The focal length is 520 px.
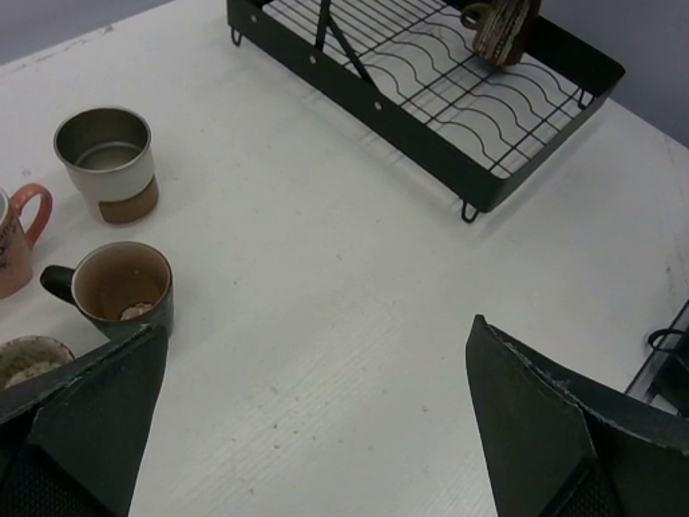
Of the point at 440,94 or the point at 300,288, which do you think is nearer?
the point at 300,288

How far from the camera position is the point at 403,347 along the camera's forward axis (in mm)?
456

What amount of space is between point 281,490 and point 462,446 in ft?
0.482

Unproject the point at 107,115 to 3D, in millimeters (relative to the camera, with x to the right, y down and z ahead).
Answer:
(-209, -125, 457)

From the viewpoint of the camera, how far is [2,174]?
496mm

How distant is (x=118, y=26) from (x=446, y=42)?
41.7cm

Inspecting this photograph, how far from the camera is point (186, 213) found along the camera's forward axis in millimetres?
501

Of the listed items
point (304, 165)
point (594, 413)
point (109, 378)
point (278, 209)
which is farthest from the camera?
point (304, 165)

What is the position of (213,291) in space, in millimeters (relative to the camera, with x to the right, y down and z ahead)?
(-116, 29, 460)

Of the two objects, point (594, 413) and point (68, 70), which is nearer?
point (594, 413)

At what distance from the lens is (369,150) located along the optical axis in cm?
58.0

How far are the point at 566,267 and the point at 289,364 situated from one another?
0.299m

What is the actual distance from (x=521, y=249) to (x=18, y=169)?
505 mm

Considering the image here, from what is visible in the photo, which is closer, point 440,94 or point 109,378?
point 109,378

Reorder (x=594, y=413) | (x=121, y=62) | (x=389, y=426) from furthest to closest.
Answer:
(x=121, y=62), (x=389, y=426), (x=594, y=413)

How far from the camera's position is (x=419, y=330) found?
46.7 centimetres

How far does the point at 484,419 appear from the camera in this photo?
0.429ft

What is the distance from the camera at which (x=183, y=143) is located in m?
0.549

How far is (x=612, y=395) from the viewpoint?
0.307 ft

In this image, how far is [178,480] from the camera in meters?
0.373

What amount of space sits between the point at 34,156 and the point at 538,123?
559 mm

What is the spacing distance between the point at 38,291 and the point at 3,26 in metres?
0.351

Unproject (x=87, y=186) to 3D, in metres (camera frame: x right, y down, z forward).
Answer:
(-0.214, -0.060, 0.432)
